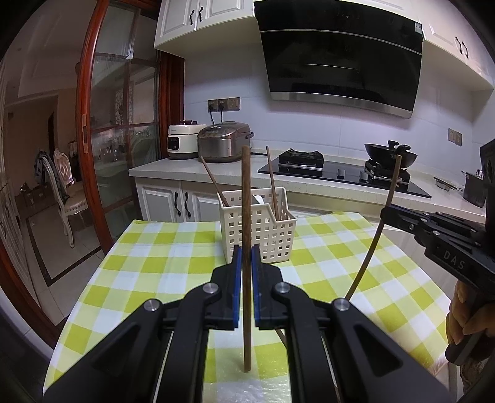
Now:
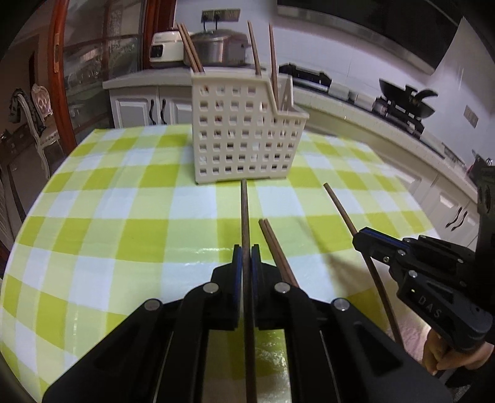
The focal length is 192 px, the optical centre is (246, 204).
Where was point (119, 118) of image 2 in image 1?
[145, 204]
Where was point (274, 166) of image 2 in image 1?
[279, 254]
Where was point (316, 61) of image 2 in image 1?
[310, 139]
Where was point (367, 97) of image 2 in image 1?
[359, 161]
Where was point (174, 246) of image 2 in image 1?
hidden
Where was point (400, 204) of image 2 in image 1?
[383, 258]
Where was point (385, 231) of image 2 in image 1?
[365, 283]
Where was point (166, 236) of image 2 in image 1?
hidden
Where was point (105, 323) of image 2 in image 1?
hidden
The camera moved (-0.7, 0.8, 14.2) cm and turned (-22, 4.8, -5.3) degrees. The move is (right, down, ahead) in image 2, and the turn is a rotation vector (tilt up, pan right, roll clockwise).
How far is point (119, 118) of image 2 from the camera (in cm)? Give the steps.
Match in image 1: (145, 204)
Lens distortion: too large to triangulate
Depth by eye ≈ 76.2 cm
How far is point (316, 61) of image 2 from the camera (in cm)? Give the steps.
Match in image 1: (310, 139)
Lens distortion: too large to triangulate
Depth by eye ≈ 78.5 cm
